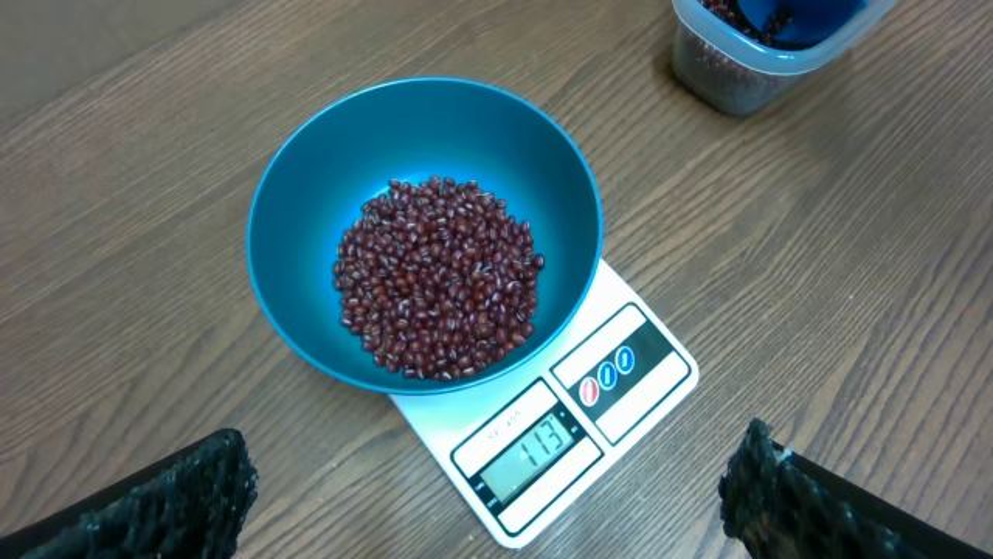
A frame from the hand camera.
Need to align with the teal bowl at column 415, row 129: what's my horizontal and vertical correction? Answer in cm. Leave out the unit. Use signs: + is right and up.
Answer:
(-4.7, 2.3)
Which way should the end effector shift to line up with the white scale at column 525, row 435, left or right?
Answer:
right
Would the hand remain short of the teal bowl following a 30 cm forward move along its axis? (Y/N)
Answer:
N
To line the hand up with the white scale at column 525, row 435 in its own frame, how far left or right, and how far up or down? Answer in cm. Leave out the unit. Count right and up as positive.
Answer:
(1.5, -12.7)
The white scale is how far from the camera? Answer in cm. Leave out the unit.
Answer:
27.8
